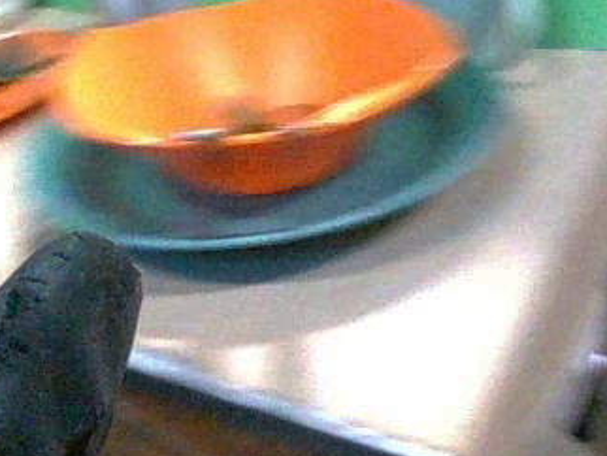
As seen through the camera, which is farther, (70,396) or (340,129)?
(340,129)

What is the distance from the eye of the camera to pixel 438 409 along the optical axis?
0.245 m

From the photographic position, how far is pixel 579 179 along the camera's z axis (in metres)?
0.351

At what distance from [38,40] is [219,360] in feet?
1.401

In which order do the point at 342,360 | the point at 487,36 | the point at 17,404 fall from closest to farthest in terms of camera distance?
1. the point at 17,404
2. the point at 342,360
3. the point at 487,36

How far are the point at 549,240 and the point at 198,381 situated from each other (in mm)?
155

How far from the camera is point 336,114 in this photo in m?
0.297

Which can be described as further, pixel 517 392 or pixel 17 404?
pixel 517 392

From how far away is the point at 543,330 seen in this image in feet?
1.003

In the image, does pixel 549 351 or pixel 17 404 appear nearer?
pixel 17 404

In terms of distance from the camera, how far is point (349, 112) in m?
0.296

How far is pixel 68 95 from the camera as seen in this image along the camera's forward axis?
374 mm

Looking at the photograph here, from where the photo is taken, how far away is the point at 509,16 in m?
0.412

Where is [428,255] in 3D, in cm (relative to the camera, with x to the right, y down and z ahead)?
(5.2, 1.1, 31.2)

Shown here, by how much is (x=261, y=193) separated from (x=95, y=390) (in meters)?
0.266

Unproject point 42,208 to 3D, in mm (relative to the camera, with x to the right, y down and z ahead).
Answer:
(-116, -9, 344)

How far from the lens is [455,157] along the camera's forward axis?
0.326 meters

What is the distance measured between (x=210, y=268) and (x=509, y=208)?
13.3 centimetres

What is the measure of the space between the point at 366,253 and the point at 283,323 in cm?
5.1

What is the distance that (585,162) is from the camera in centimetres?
36.3

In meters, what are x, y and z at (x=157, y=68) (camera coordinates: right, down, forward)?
(-0.079, -0.086, 0.416)

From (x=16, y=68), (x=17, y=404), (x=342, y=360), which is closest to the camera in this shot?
(x=17, y=404)

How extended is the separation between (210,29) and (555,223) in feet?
0.723
